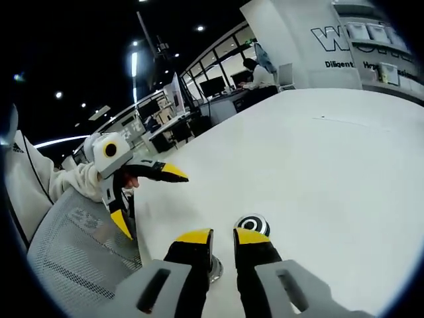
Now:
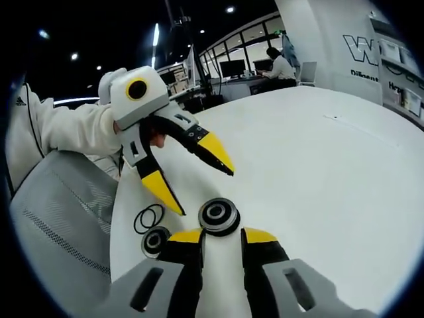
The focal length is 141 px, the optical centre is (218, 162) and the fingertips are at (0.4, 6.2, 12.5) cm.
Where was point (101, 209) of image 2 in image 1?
[120, 246]
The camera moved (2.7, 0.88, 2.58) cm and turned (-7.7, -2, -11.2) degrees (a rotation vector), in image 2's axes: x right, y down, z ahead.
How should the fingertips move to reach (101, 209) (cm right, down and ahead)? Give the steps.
Same point in image 1: (120, 246)
Lens distortion: too large to triangulate
Estimated depth ≈ 20.0 cm
Right of the camera ≈ -23.7 cm
Down from the camera ≈ 9.4 cm
From the fingertips = (right, down, depth) - fingertips = (-23.7, 9.4, 20.0) - (0.4, 6.2, 12.5) = (-24.1, 3.2, 7.5) cm
Between the fingers? no
